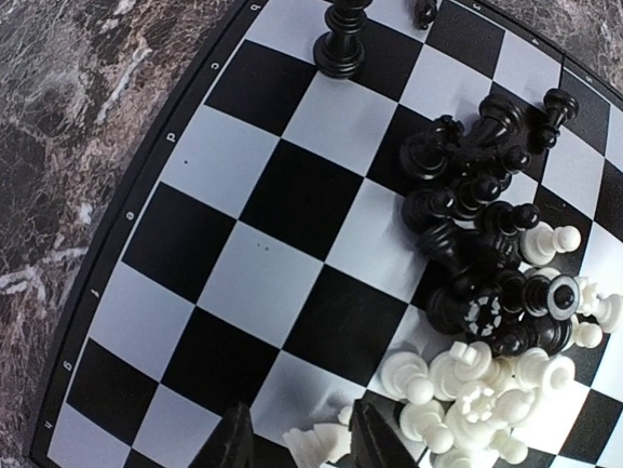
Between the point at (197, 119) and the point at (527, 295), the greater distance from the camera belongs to the point at (197, 119).
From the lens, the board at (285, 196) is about 122 millimetres away.
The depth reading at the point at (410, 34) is 130 millimetres.
